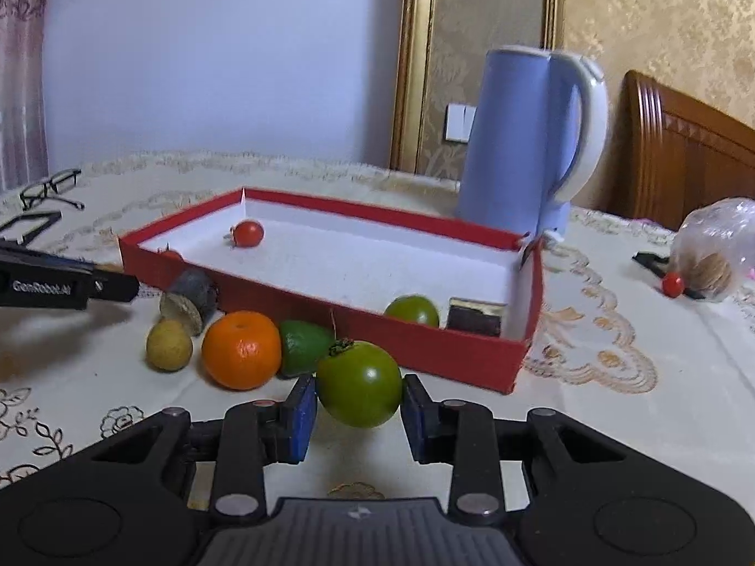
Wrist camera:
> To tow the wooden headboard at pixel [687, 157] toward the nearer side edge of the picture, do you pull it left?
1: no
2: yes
1
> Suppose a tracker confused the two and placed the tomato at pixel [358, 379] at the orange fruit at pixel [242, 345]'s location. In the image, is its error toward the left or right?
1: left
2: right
1
